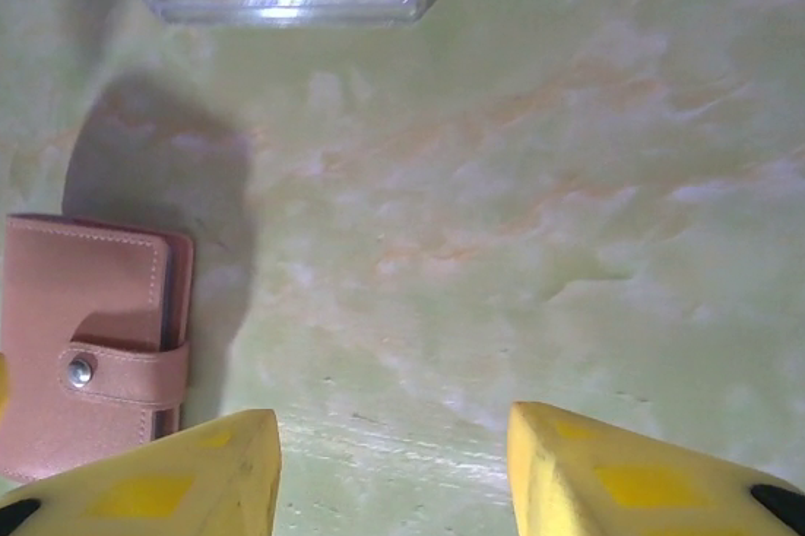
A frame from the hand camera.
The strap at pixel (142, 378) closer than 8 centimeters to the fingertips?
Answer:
no
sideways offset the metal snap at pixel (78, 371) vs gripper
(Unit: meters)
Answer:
The lateral move that lines the hand up with the metal snap at pixel (78, 371) is 0.112 meters left.
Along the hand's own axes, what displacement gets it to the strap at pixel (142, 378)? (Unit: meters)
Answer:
The fingertips will meet the strap at pixel (142, 378) after a gripper-frame move of 0.088 meters left, 0.067 meters down and 0.090 meters forward.
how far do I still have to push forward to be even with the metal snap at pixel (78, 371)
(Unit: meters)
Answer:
Along the tool axis, the metal snap at pixel (78, 371) sits beyond the tool tip by 0.092 meters.
